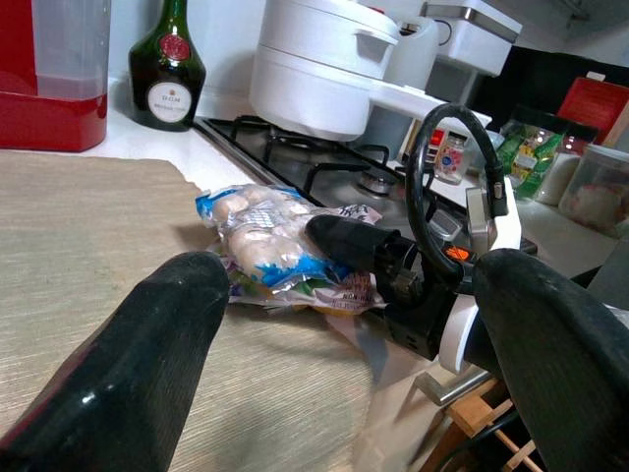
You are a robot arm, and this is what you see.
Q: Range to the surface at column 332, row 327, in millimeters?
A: 253 millimeters
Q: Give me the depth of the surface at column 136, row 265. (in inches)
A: 10.2 inches
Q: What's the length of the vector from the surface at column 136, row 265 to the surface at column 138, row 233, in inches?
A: 1.7 inches
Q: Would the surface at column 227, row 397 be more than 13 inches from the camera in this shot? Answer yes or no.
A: No
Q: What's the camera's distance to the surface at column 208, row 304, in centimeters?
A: 8.3 centimeters
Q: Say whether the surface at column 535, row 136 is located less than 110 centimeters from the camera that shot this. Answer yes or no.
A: Yes
